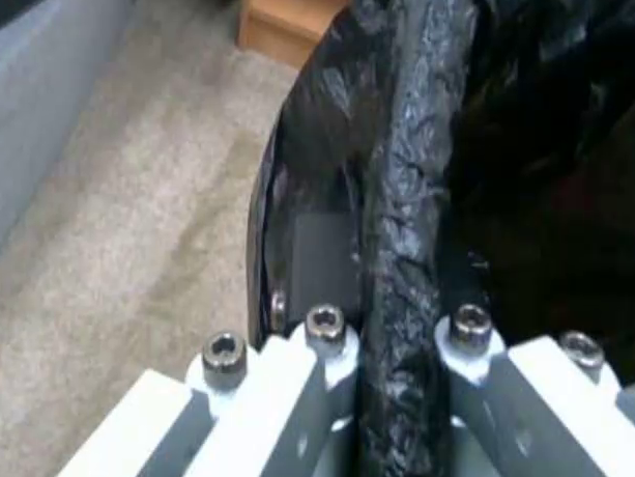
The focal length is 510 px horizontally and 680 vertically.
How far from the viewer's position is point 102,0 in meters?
0.694

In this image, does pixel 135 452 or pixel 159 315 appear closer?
pixel 135 452

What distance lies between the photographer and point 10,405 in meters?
0.464

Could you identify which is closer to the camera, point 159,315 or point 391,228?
point 391,228

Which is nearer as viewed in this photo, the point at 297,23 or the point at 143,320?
the point at 143,320

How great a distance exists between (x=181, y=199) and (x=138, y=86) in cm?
20.8

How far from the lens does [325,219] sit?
0.121m

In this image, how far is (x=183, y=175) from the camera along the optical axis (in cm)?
68.6

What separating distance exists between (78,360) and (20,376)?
0.050m

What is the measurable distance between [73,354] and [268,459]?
0.497 meters

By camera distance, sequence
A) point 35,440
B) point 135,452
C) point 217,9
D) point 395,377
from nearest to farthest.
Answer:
point 135,452
point 395,377
point 35,440
point 217,9

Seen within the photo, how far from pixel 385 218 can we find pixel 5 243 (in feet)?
1.901

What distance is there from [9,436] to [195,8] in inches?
27.00

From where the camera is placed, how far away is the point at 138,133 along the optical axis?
2.340 feet

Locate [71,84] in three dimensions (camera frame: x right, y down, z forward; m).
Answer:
(-0.315, -0.149, 0.641)

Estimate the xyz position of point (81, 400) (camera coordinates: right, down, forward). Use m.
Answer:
(-0.221, 0.113, 0.480)

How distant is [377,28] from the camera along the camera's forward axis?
12.9 centimetres

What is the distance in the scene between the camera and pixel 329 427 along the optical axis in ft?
0.312

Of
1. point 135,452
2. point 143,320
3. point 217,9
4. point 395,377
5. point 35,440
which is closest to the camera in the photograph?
point 135,452

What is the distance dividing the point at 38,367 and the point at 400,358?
492 millimetres

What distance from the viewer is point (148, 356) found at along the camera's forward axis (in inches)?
20.52

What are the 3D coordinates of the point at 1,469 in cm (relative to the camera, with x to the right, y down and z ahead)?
(-26.6, 14.5, 43.3)

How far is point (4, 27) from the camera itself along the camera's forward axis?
484 millimetres
